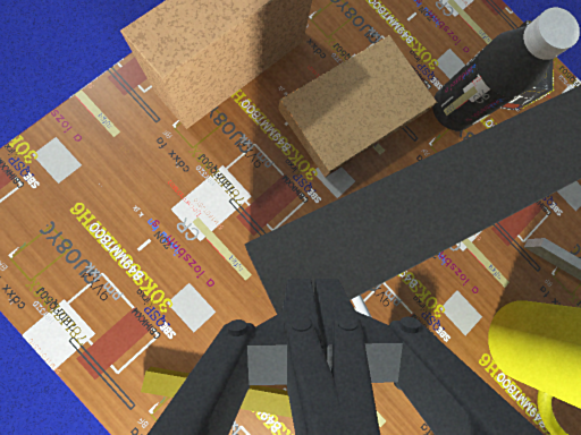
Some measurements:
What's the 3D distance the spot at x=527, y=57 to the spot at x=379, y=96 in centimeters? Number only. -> 11.4
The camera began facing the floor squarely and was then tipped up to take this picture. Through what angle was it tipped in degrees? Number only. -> 10
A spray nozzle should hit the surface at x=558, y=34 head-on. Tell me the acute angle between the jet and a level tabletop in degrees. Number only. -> 90
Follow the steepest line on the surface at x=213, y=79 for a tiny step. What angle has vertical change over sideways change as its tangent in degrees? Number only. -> 90
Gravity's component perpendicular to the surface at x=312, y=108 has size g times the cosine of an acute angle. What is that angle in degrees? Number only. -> 0
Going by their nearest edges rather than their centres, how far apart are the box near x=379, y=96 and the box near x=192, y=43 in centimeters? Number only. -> 3.8
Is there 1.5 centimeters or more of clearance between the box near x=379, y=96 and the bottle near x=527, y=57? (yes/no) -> no
